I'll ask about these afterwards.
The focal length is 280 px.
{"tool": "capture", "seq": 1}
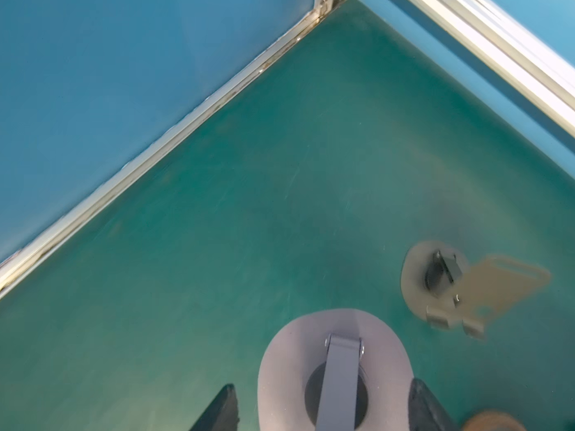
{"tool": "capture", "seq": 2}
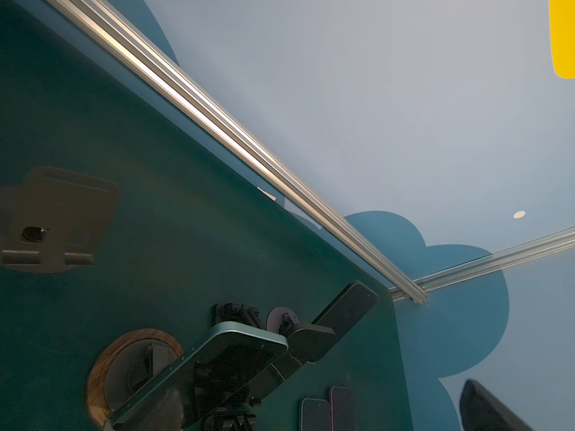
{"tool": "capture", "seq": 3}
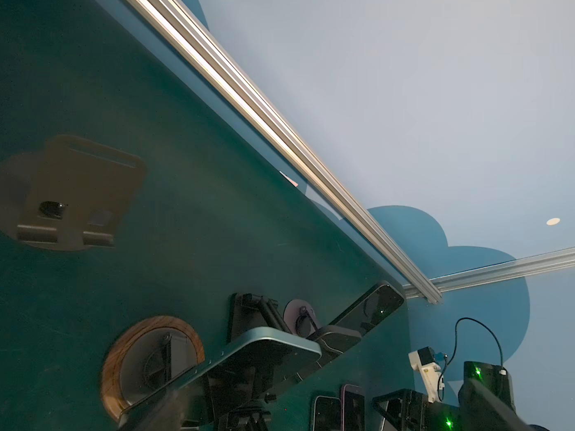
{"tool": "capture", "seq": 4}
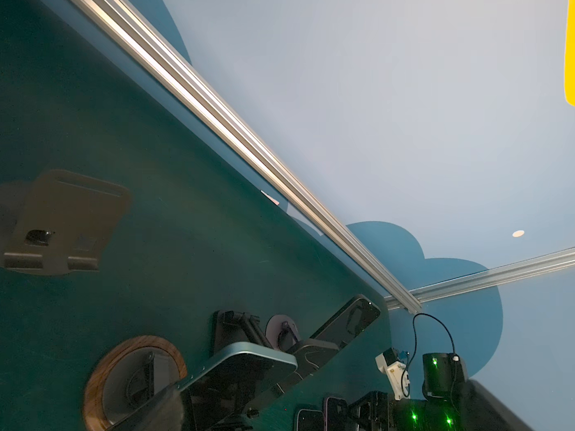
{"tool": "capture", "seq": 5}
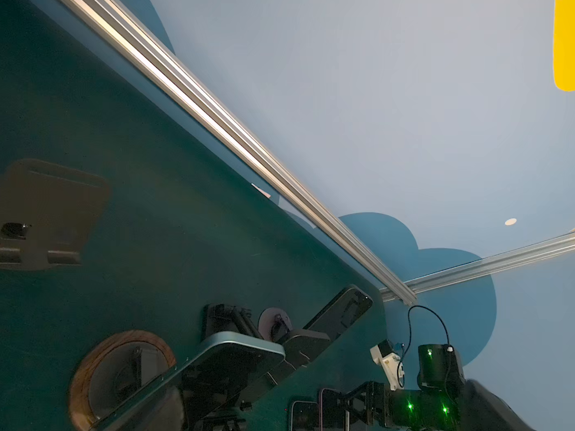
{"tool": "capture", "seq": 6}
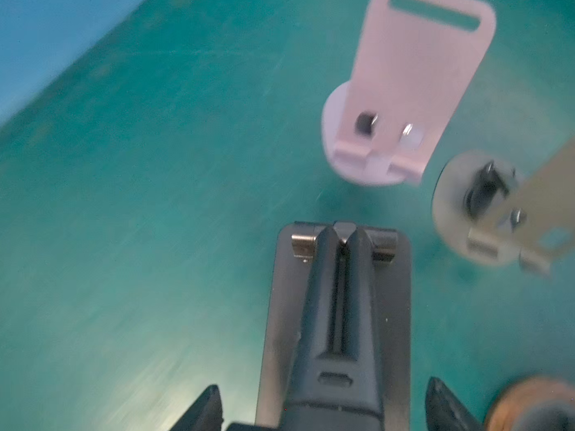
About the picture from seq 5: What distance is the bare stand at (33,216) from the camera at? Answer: 0.22 metres.
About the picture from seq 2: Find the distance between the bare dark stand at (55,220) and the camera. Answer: 0.24 metres.
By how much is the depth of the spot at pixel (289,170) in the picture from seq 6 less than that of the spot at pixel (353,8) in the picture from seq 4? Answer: 0.11 metres.
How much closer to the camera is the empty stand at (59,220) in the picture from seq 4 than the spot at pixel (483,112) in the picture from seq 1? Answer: 0.12 metres.
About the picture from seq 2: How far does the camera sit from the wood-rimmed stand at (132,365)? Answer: 0.28 metres.
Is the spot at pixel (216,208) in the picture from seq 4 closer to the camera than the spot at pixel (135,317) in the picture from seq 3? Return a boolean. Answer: False
